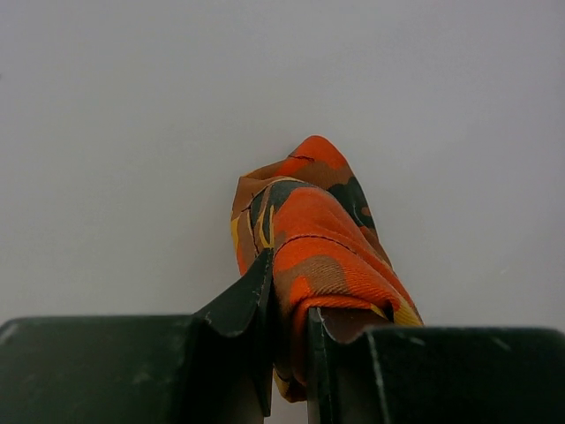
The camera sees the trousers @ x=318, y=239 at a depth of 11.5 centimetres.
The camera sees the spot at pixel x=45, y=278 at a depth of 21.1 centimetres.
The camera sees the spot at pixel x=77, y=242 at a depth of 21.5 centimetres.
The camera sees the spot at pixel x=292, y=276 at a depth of 9.6 centimetres.
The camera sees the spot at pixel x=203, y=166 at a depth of 24.0 centimetres.
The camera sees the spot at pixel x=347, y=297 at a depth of 8.7 centimetres.
